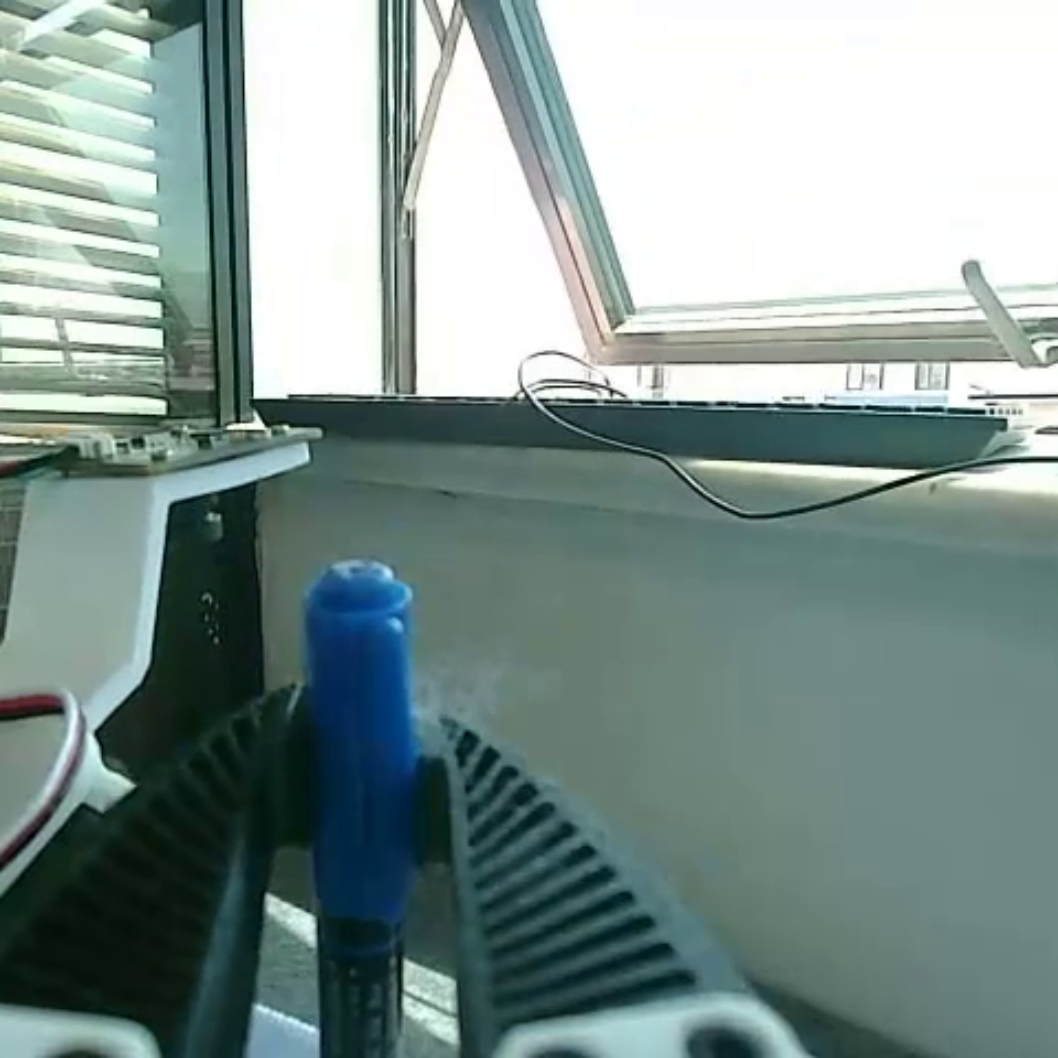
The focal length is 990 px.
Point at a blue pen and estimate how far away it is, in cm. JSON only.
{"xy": [364, 781], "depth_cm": 11.7}
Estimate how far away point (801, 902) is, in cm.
50.4
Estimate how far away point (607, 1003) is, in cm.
7.9
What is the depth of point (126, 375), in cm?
78.0
